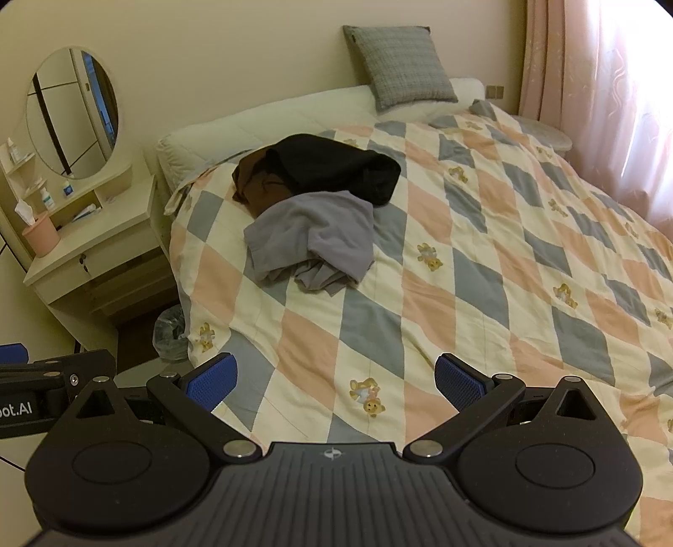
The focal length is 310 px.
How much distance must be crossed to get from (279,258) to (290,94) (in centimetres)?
85.3

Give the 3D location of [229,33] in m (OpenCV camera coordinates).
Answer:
(-0.385, -0.906, 0.838)

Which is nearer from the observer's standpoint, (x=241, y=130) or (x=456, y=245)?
(x=456, y=245)

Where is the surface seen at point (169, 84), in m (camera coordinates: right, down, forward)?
(-0.605, -0.719, 0.867)

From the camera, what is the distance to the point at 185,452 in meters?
0.051

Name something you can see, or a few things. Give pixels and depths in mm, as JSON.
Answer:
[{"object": "grey-lilac garment", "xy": [313, 236], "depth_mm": 607}, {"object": "checked quilt", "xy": [484, 269], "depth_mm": 649}]

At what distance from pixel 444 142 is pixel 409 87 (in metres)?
0.301

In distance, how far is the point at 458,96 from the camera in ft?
3.829

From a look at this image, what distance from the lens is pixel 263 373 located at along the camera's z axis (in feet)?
1.751

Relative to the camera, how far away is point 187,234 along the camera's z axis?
2.582ft

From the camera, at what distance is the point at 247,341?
1.930 feet

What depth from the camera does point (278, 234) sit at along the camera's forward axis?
2.103 feet

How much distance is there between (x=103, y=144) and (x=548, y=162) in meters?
3.204

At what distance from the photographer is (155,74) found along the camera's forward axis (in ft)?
2.670

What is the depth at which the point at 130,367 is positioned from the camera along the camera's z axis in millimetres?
1208

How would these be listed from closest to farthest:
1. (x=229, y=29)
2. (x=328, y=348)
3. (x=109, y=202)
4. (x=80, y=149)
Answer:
(x=328, y=348), (x=229, y=29), (x=109, y=202), (x=80, y=149)

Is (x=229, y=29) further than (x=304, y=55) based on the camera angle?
No

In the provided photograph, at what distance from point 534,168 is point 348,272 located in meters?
0.785
